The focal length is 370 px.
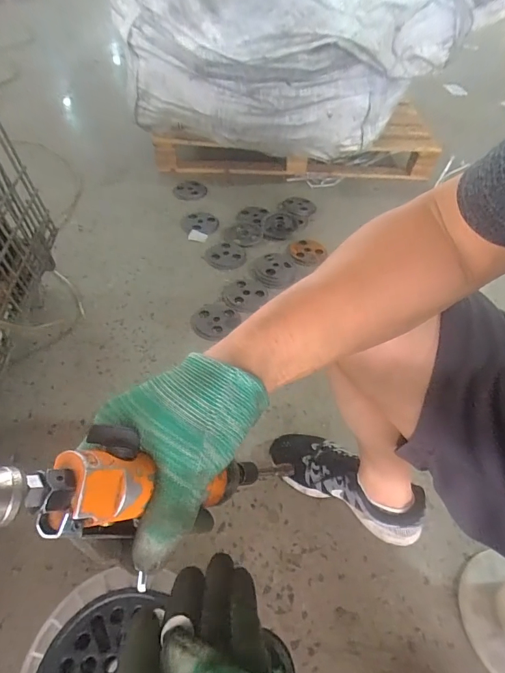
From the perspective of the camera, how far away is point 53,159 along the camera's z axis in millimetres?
1365

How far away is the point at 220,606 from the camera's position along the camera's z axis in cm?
22.3

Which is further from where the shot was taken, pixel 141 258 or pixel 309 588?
pixel 141 258

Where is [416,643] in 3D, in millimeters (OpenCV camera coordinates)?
(251, 469, 571)

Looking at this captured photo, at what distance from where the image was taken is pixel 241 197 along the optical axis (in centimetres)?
134.6

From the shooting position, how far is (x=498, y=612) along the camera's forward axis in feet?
1.90

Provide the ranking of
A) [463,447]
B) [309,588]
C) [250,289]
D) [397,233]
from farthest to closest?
[250,289] → [309,588] → [463,447] → [397,233]

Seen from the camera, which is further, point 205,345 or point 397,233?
point 205,345

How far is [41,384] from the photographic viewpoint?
0.82 meters

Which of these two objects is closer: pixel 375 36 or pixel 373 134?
pixel 375 36

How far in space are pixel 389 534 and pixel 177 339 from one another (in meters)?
0.61

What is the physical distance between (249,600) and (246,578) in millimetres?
12

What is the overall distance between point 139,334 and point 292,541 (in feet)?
1.89

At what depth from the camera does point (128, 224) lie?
113.1 cm

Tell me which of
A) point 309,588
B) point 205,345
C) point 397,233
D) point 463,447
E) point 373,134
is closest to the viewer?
point 397,233

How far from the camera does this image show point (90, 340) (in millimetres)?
920

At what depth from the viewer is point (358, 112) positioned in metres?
1.16

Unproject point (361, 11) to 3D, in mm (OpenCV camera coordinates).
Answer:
(267, -797, 916)

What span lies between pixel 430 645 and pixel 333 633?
0.15 meters

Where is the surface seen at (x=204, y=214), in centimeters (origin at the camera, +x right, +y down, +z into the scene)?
(-16.5, -41.4, 126.8)

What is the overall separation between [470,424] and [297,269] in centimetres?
79.1

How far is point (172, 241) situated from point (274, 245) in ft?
1.04

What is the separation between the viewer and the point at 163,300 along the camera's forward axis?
1.03m
